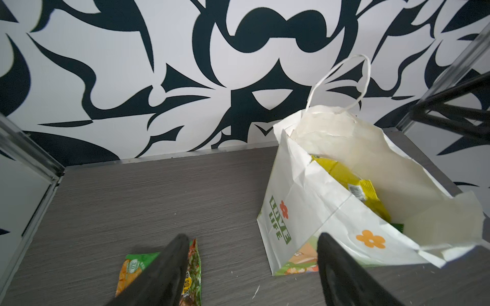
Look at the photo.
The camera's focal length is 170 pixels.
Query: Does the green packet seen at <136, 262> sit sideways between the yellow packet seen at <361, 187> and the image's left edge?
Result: yes
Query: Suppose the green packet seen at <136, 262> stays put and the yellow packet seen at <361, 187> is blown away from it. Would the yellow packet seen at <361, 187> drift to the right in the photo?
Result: yes
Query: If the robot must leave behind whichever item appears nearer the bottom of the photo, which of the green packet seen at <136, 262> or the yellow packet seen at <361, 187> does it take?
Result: the yellow packet
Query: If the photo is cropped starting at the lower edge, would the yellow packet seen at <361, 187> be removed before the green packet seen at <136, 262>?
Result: no
